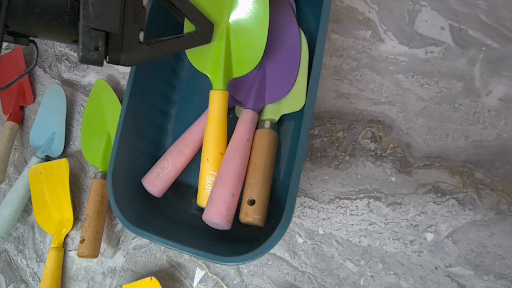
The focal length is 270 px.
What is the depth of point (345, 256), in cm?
22.3
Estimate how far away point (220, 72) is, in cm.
22.8
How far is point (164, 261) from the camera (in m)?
0.28
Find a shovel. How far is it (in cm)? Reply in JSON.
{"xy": [49, 175], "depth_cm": 33.2}
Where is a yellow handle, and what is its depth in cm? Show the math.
Location: (216, 132)
Edge pixels: (206, 204), (222, 90)
Span in the image = √((222 - 206)² + (204 - 90)²) = 115 px
Actual span ≈ 9.3 cm
Distance = focal length · actual span / span in the image = 270 · 9.3 / 115 = 21.8 cm
